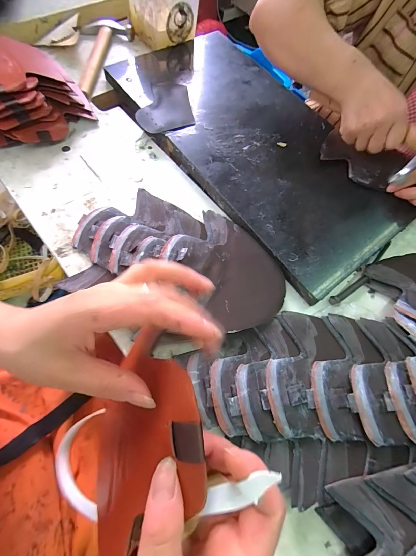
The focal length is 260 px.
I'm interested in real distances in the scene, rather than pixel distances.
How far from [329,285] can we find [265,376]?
17.0 cm

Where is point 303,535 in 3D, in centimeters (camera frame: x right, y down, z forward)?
(10.3, 27.8, 29.0)

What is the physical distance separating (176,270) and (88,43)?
2.222 ft

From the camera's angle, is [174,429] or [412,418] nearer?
[174,429]

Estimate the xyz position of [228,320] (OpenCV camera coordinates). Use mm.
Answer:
(27, 55, 345)

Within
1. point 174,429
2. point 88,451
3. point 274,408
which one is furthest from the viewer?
point 88,451

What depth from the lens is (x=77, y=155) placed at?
17.45 inches

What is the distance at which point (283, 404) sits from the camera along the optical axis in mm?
306

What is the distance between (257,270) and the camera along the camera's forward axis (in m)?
0.386

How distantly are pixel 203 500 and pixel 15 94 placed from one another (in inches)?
21.47

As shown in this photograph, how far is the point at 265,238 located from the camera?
1.327ft

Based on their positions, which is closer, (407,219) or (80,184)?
(80,184)

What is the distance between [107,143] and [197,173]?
7.07 inches

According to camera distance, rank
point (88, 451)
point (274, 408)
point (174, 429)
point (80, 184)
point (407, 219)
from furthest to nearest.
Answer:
point (407, 219) > point (80, 184) > point (88, 451) > point (274, 408) > point (174, 429)

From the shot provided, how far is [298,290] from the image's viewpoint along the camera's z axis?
1.294 feet

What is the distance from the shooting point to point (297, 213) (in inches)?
17.05

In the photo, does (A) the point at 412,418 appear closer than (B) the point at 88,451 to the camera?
Yes

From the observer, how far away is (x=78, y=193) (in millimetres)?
412

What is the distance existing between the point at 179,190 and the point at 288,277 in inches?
9.07

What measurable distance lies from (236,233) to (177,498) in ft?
1.094

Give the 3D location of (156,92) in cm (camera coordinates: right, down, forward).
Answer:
(-10.2, -36.3, 49.7)

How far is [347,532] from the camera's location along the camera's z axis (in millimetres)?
287

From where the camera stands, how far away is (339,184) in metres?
0.471
